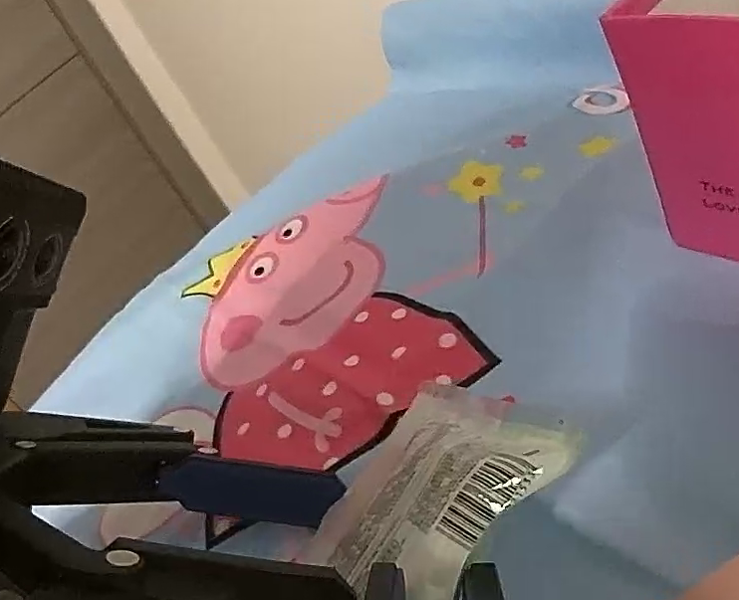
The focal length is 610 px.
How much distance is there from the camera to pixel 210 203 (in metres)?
1.426

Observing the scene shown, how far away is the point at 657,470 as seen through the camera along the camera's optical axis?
14.6cm

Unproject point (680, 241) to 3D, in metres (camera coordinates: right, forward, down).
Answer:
(0.114, 0.207, -0.026)

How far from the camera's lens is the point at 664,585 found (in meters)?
0.121

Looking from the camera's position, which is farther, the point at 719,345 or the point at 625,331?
the point at 625,331

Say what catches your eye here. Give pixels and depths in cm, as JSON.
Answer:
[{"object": "open box", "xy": [731, 134], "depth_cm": 15.7}]

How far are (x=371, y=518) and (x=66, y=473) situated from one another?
10.1 centimetres

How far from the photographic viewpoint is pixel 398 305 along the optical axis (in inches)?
10.07

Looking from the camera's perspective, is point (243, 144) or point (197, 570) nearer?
point (197, 570)

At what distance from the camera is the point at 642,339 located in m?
0.183

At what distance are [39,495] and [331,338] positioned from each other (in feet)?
0.444

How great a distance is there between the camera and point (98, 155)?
1.255m

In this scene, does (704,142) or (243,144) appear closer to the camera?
(704,142)

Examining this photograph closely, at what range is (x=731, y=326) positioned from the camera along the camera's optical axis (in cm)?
17.1

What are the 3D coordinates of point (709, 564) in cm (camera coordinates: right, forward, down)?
(8.0, 11.9, 6.0)

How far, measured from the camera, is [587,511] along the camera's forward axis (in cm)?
14.6

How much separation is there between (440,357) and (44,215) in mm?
143
